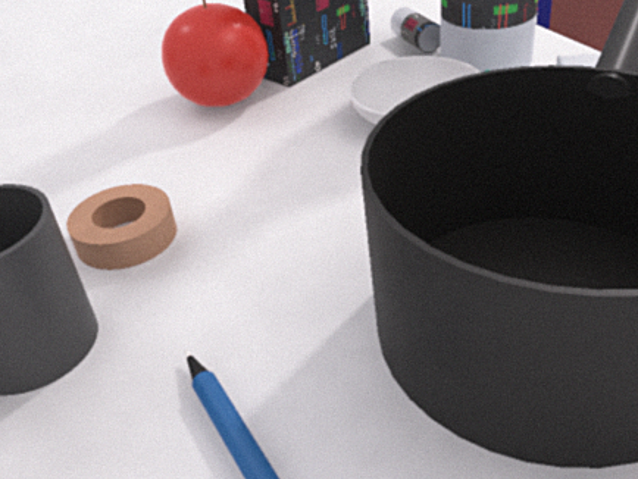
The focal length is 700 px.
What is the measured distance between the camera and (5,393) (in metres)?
0.336

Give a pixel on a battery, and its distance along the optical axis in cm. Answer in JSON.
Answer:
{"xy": [416, 30], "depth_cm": 58.9}

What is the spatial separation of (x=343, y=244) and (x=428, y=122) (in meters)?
0.093

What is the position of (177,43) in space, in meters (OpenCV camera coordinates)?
(-0.103, -0.143, 0.510)

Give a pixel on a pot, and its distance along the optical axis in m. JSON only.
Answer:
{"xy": [578, 218], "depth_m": 0.389}

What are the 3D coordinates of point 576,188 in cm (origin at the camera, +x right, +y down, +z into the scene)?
(14.1, -2.8, 37.9)

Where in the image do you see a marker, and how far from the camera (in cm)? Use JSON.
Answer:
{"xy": [241, 444], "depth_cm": 28.7}

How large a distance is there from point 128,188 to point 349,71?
0.770ft

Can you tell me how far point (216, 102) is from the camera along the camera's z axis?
53.2cm

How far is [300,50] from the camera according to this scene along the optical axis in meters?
0.564

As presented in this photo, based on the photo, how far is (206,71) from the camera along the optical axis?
1.669ft

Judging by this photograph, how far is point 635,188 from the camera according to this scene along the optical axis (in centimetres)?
35.9

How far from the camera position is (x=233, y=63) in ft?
1.675

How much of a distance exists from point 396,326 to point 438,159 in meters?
0.110

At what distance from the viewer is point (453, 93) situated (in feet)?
1.132

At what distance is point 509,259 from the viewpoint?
0.372 m
